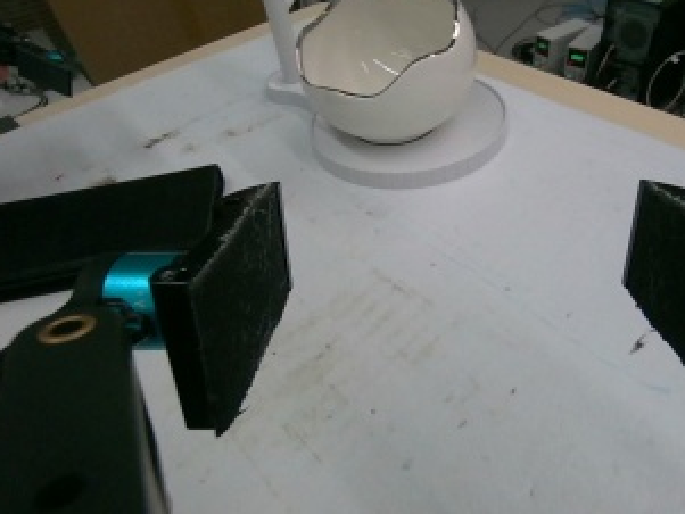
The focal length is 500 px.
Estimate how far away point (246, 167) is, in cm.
41.2
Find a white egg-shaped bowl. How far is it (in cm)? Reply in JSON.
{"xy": [388, 46], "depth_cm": 41.9}
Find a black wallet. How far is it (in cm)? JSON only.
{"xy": [19, 246], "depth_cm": 33.2}
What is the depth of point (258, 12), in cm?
189.3
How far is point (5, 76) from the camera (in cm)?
36.5
